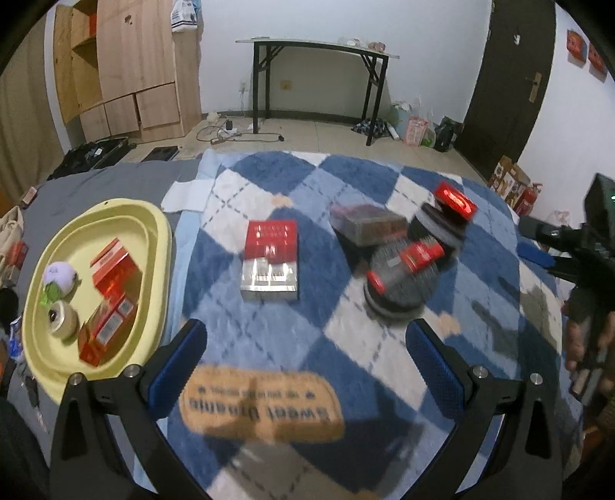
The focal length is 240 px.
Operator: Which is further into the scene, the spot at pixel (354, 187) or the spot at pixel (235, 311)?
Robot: The spot at pixel (354, 187).
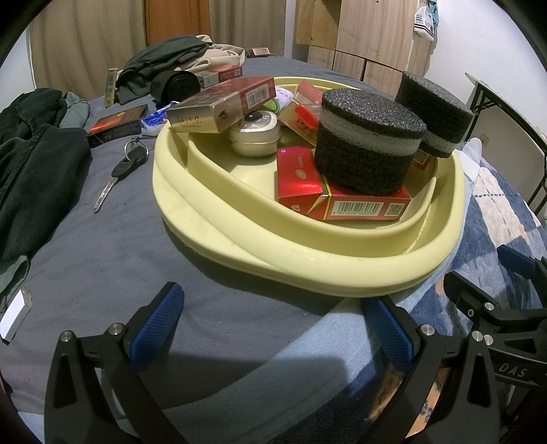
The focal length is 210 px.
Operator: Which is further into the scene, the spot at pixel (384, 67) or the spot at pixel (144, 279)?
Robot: The spot at pixel (384, 67).
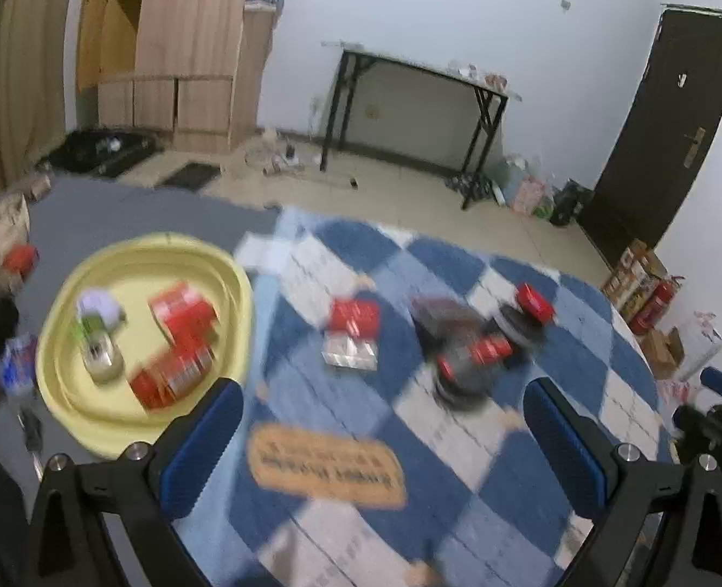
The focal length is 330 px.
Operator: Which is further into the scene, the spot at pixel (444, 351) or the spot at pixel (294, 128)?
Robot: The spot at pixel (294, 128).
